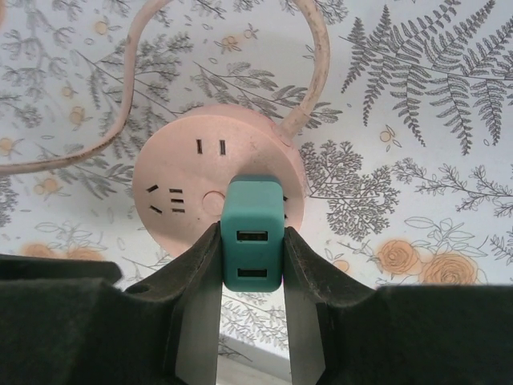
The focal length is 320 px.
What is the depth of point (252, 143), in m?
0.160
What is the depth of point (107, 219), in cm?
25.6
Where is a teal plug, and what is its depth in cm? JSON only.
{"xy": [252, 210], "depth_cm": 12.8}
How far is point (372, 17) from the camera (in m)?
0.210
